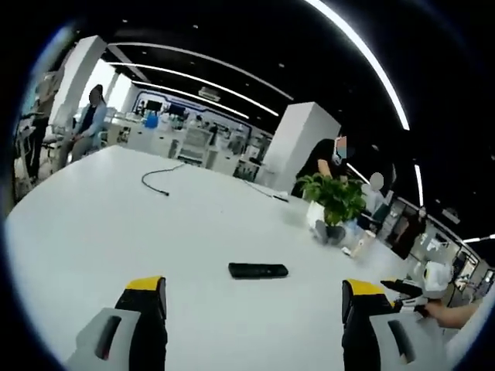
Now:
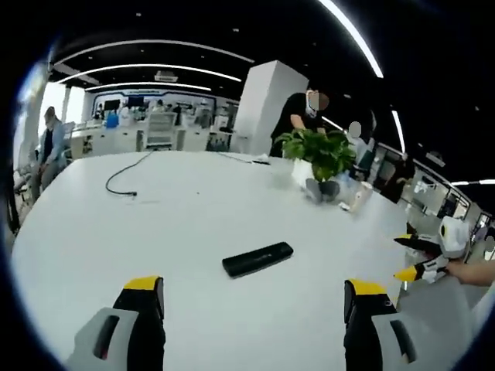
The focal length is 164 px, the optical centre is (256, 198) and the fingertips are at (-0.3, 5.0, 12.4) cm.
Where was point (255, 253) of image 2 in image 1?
[257, 266]
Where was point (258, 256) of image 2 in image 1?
[259, 269]
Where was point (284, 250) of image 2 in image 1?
[281, 270]
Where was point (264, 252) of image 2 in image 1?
[265, 267]
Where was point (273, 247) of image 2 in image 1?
[273, 266]
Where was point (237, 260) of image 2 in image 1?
[242, 266]
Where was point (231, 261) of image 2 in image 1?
[236, 266]
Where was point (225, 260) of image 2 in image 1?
[231, 263]
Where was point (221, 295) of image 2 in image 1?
[223, 295]
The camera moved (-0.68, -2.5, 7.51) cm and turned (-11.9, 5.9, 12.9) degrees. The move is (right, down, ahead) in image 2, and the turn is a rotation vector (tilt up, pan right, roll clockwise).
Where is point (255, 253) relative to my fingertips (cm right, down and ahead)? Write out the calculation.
Same point in image 1: (257, 266)
Lens distortion: too large to triangulate
Estimated depth ≈ 29.7 cm
Right of the camera ≈ -0.1 cm
Down from the camera ≈ 10.4 cm
Offset = (right, down, depth) − fingertips = (-0.1, 10.4, 29.7) − (-0.3, 5.0, 12.4) = (0.2, 5.4, 17.3) cm
Is that point where the fingertips would close? no
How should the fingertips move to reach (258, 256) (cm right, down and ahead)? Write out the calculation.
Same point in image 1: (259, 269)
Lens distortion: too large to triangulate
Estimated depth ≈ 29.2 cm
Right of the camera ≈ 0.5 cm
Down from the camera ≈ 10.9 cm
Offset = (right, down, depth) − fingertips = (0.5, 10.9, 29.2) − (-0.3, 5.0, 12.4) = (0.8, 5.9, 16.8) cm
Is that point where the fingertips would close? no
